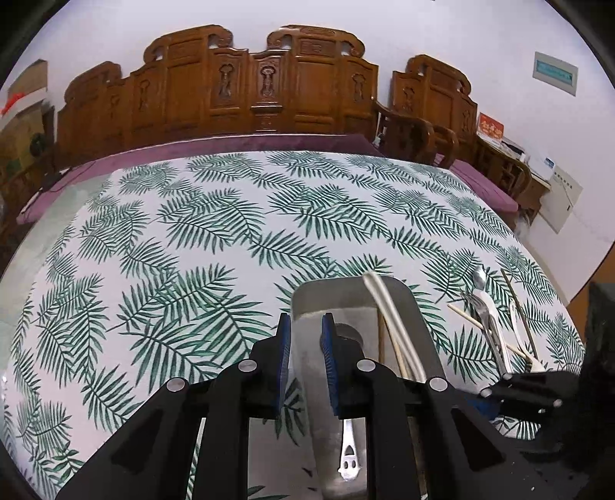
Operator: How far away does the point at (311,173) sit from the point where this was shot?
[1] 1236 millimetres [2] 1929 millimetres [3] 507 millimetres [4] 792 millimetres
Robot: 3
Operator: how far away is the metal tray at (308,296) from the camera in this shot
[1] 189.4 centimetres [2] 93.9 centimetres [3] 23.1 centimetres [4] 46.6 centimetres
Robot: 3
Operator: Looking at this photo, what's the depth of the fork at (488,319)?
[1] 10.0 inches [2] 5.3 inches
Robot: 1
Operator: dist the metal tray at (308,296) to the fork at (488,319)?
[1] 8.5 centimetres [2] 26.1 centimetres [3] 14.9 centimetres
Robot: 2
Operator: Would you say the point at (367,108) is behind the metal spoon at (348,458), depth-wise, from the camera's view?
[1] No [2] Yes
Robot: 2
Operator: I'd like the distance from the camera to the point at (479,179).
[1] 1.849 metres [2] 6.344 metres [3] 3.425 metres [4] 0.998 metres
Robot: 4
